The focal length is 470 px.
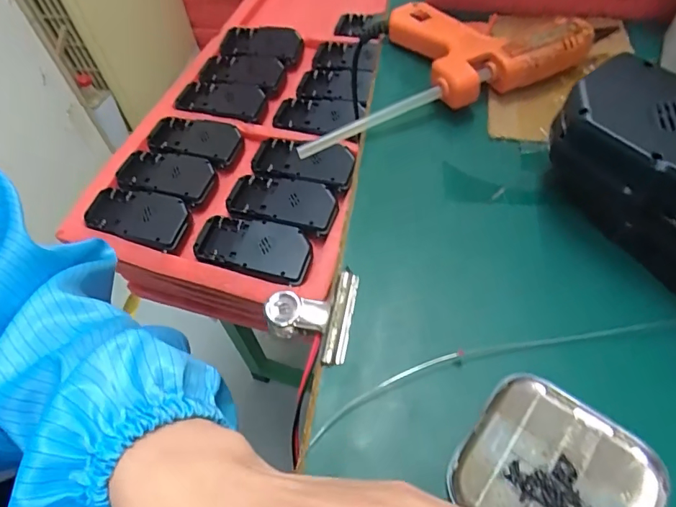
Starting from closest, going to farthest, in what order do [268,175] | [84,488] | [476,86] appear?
[84,488] < [476,86] < [268,175]

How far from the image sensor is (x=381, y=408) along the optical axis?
21.7cm

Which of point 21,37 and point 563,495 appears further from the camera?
point 21,37

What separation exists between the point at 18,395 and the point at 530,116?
33.4cm

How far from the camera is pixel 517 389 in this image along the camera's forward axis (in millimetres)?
208

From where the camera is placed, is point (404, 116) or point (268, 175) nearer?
point (404, 116)

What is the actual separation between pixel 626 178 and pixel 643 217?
0.87 inches

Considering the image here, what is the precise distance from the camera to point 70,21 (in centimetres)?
109.7

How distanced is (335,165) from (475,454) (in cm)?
34.8

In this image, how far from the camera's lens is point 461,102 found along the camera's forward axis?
308 mm

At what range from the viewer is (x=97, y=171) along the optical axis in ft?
3.541

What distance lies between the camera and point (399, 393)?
21.9cm

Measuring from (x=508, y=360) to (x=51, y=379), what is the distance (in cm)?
21.6

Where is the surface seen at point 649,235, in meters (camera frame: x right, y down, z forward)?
(0.154, -0.009, 0.232)

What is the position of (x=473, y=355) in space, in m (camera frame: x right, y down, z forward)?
(0.064, 0.048, 0.223)

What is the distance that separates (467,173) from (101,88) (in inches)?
47.16

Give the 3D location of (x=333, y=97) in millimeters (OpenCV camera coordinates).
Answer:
(-5, -191, 576)

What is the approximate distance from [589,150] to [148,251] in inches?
15.71

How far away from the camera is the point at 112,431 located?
0.189 m

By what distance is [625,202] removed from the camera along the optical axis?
0.752 ft

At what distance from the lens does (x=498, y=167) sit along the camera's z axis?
29.4 centimetres

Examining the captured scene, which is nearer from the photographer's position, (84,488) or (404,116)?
(84,488)

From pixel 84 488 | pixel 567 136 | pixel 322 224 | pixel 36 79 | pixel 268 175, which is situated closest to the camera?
pixel 84 488
